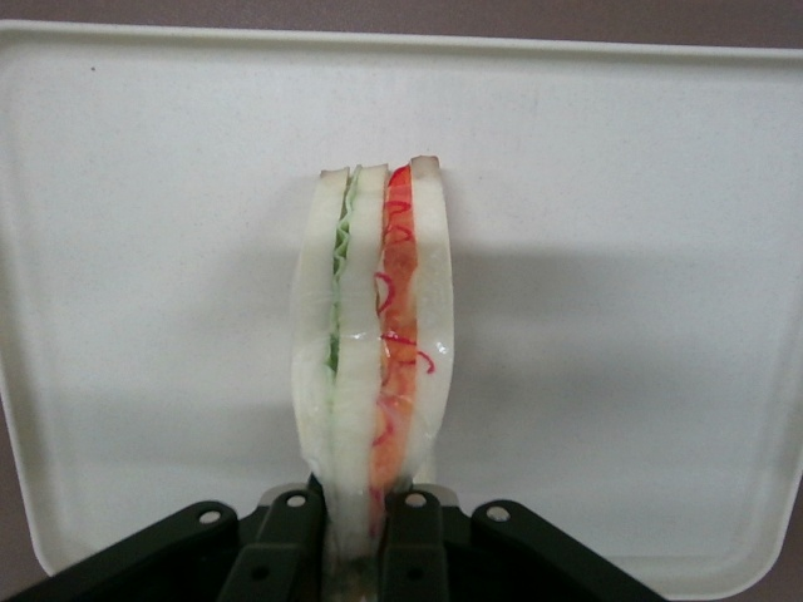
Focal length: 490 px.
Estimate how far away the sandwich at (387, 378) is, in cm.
14.1
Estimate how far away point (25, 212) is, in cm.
20.5
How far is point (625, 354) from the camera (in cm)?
22.8
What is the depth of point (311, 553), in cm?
10.3
